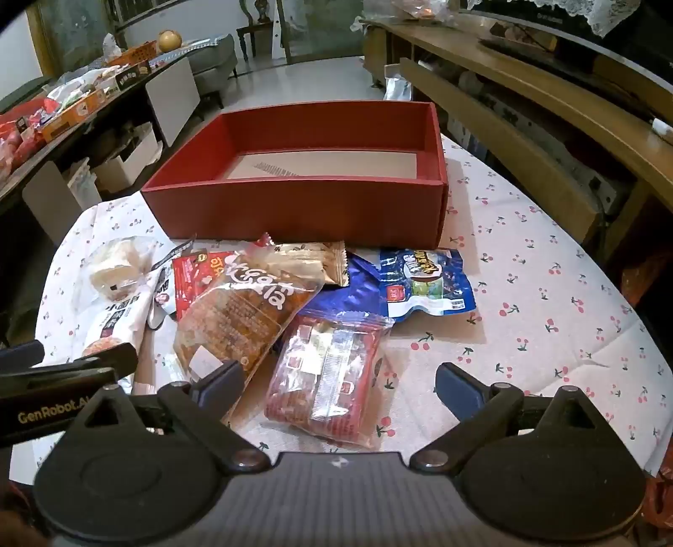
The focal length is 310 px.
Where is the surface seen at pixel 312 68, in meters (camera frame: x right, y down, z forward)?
(-0.195, -1.604, 1.812)

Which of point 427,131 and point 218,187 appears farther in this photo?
point 427,131

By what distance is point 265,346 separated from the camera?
19.6cm

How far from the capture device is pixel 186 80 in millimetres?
1076

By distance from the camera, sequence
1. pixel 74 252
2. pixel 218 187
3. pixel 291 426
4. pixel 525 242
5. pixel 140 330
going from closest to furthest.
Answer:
pixel 291 426
pixel 140 330
pixel 218 187
pixel 525 242
pixel 74 252

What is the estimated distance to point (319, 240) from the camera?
280mm

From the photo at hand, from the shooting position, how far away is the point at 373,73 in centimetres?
121.4

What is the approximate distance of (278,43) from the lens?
2097 mm

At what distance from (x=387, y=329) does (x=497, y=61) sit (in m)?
0.478

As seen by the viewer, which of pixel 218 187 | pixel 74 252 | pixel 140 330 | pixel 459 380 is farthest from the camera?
pixel 74 252

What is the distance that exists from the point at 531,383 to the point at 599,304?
12.2cm

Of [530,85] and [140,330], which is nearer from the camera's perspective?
[140,330]

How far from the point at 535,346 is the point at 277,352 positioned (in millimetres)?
198

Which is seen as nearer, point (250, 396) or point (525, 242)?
point (250, 396)

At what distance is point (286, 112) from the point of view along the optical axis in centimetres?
35.2

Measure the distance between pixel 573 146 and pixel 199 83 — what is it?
164.6cm

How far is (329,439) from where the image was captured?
0.184 metres

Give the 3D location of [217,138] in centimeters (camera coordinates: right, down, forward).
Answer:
(-16.5, -21.0, 36.3)

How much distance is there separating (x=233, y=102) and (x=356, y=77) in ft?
2.457

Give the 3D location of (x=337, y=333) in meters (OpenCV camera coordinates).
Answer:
(-0.001, 0.024, 0.190)

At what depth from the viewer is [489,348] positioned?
0.211 m

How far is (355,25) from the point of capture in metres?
1.354

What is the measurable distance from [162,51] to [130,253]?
1.834 meters
